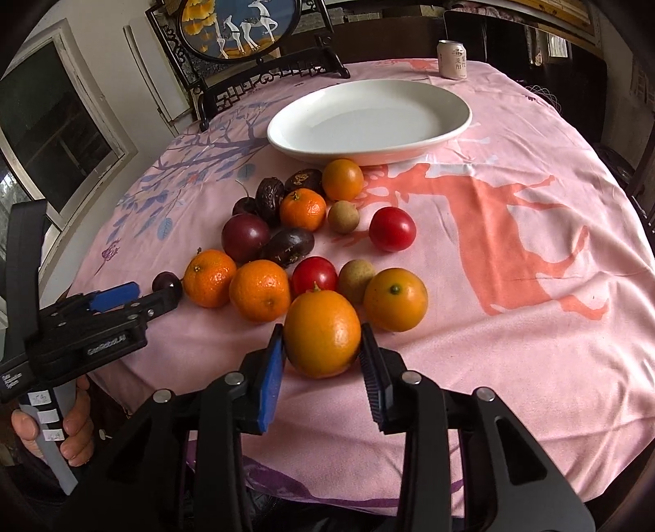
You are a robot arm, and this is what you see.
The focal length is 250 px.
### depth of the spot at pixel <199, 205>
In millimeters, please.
281 millimeters.

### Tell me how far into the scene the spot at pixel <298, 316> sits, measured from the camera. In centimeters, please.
That's 10.5 centimeters.

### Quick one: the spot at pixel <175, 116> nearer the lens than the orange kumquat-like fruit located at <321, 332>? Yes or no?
no

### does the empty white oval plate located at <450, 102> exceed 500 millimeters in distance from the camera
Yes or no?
no

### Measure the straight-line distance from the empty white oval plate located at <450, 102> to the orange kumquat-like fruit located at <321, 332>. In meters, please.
0.328 meters

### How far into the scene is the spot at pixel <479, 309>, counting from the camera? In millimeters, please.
It's about 133 millimeters away.

